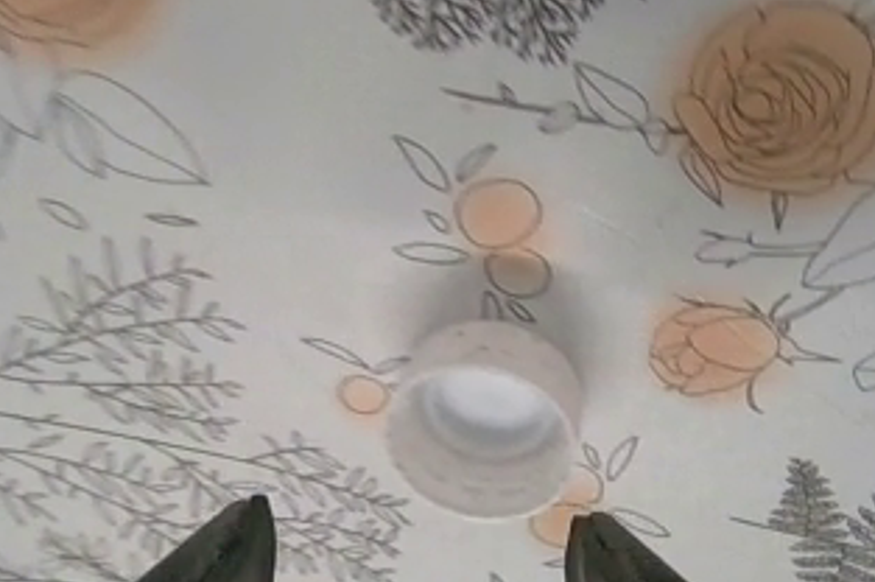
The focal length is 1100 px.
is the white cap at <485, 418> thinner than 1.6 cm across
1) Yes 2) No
2)
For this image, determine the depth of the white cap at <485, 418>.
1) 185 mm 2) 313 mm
1)
